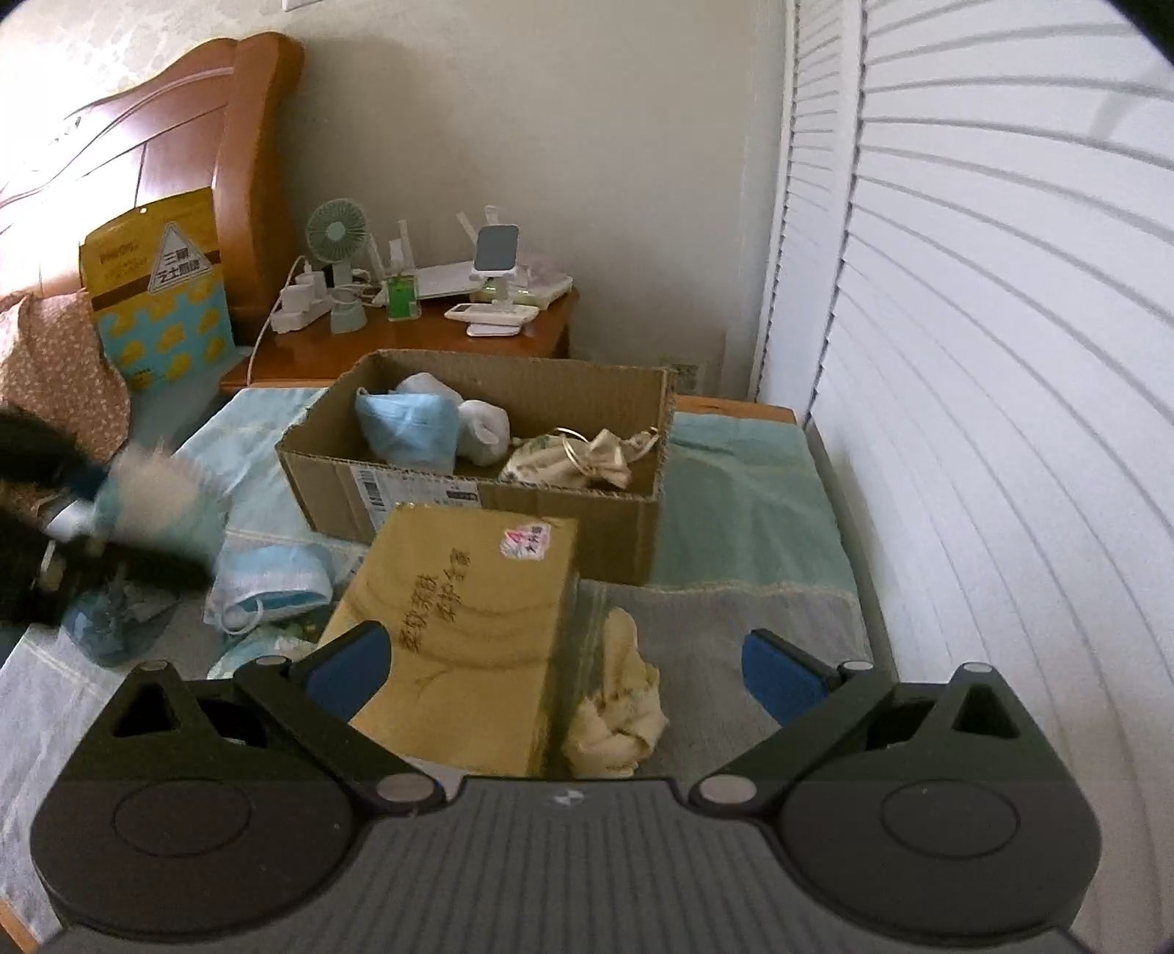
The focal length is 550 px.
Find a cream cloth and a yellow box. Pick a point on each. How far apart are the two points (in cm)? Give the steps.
Cream cloth: pixel (617, 705), depth: about 21.8 cm
Yellow box: pixel (470, 617), depth: about 20.9 cm
Difference in the image plane: about 7.1 cm
Depth difference = 21.8 - 20.9 = 0.9 cm
Straight-line distance = sqrt(difference in the image plane^2 + depth difference^2) = sqrt(7.1^2 + 0.9^2) = 7.2 cm
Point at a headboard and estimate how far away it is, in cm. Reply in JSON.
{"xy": [169, 131], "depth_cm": 67.6}
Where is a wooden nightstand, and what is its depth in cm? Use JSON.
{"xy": [309, 351], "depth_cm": 73.0}
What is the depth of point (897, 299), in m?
0.28
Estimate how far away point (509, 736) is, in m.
0.17
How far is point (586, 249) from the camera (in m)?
0.89
